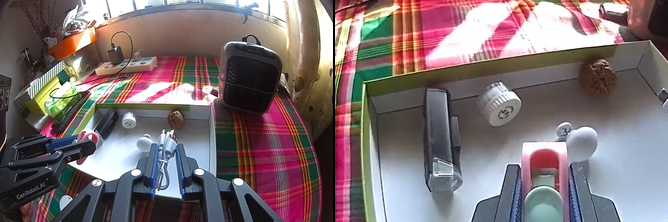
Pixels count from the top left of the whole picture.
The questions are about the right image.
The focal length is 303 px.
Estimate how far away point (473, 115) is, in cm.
21.8
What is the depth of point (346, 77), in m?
0.221
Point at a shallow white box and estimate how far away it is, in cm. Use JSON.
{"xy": [373, 150], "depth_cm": 16.9}
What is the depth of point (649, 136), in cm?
23.3
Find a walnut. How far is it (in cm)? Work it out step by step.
Location: (597, 76)
Edge pixels: (588, 60), (606, 95)
Size in pixels = √((606 − 588)² + (95 − 60)²) = 39 px
True size ≈ 3.2 cm
Depth = focal length × true size ÷ size in pixels = 303 × 3.2 ÷ 39 = 24.9 cm
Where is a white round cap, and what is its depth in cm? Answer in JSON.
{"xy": [500, 103], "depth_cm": 19.7}
